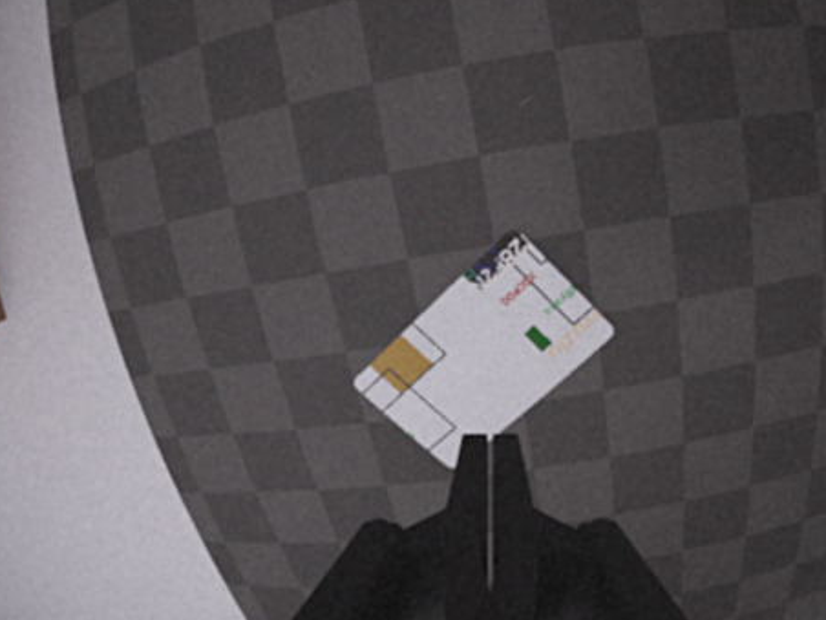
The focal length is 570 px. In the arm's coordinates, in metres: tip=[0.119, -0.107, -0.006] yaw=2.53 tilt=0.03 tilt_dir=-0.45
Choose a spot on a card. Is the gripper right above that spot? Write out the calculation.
Card: at (485, 350)
Going straight down, the gripper lands at: (495, 360)
Offset right in the image ≈ -0.003 m
Offset up in the image ≈ 0.005 m
Image right, in the arm's axes = (cos(yaw), sin(yaw)) = (cos(2.53), sin(2.53)) = (-0.819, 0.574)
Image up, in the arm's axes = (-sin(yaw), cos(yaw)) = (-0.574, -0.819)
Move = offset right * image right + offset up * image up = -0.003 * (-0.819, 0.574) + 0.005 * (-0.574, -0.819) = (0.000, -0.006) m
New position = tip + move = (0.119, -0.107) + (0.000, -0.006) = (0.119, -0.113) m
Length of the move = sqrt(0.000^2 + (-0.006)^2) = 0.006 m
Lined up (within 0.02 m)? 0.006 < 0.02, so yes
